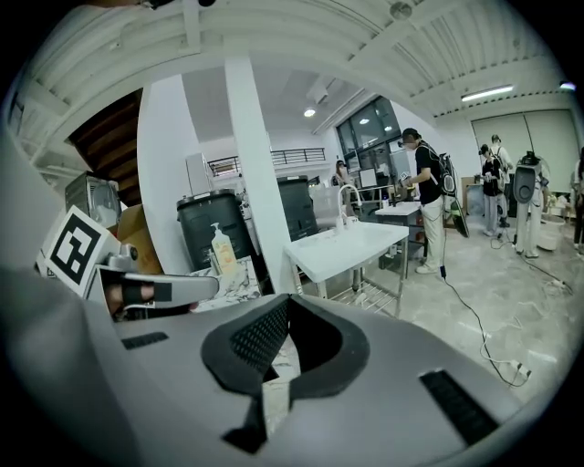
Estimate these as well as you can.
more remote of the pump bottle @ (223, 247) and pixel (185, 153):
pixel (185, 153)
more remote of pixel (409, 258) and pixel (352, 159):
pixel (352, 159)
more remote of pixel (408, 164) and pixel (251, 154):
pixel (408, 164)
